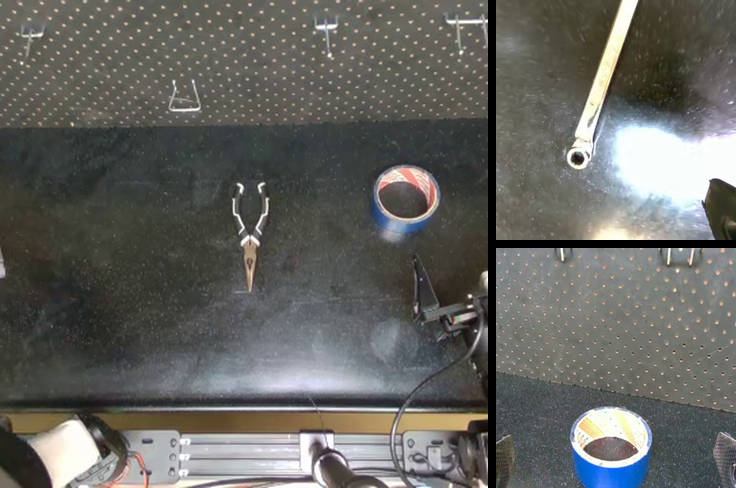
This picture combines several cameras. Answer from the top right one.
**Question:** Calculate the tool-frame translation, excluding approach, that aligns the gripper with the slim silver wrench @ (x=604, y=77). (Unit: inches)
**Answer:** 0.3 inches to the right and 0.6 inches up.

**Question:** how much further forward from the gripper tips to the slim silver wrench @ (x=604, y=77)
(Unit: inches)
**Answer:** 4.0 inches.

